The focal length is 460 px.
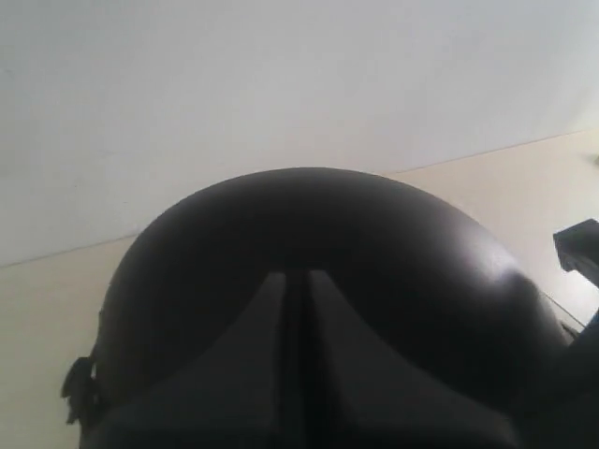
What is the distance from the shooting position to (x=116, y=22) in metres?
0.490

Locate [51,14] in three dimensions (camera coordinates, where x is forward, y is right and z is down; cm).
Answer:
(45.6, -24.1, -18.5)

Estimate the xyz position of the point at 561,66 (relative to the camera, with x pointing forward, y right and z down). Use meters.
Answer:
(0.930, 0.525, -0.274)

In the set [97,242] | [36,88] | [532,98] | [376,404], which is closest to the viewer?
[376,404]

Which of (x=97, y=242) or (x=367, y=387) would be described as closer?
(x=367, y=387)

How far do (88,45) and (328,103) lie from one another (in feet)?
1.126

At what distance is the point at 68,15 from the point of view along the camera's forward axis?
1.521 ft

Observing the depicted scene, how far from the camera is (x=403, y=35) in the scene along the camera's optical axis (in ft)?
2.235

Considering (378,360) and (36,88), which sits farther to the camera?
(36,88)

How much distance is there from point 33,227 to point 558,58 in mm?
956

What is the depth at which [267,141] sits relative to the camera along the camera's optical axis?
2.302 feet

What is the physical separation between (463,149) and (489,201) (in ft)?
0.449

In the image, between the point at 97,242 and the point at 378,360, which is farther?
the point at 97,242

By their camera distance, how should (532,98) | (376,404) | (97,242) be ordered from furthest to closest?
(532,98)
(97,242)
(376,404)

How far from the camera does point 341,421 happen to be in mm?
57

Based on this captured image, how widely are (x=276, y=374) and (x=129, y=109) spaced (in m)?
0.555

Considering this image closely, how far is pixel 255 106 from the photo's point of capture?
647mm

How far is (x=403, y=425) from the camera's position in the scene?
0.176 feet

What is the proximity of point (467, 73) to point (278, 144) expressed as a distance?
36.6 cm

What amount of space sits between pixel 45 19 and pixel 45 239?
30.5cm

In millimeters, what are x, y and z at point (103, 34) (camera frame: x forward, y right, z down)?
(492, -206, -180)

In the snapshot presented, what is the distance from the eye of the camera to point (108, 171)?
0.610m

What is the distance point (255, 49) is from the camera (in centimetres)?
58.4
